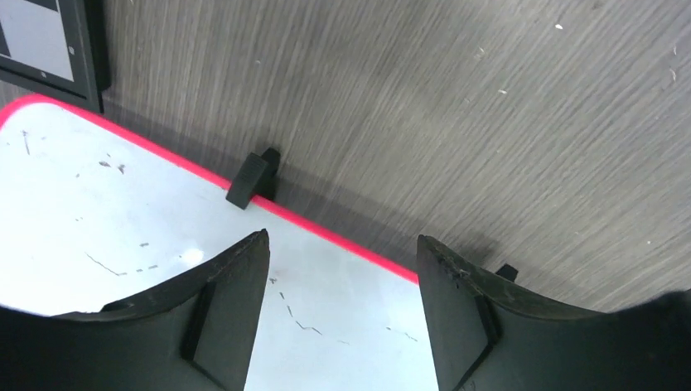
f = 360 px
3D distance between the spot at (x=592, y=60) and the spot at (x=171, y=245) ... 244 millimetres
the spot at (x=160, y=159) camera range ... 207 millimetres
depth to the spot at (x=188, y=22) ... 187 millimetres
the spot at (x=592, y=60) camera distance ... 160 millimetres
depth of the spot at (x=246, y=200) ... 202 millimetres
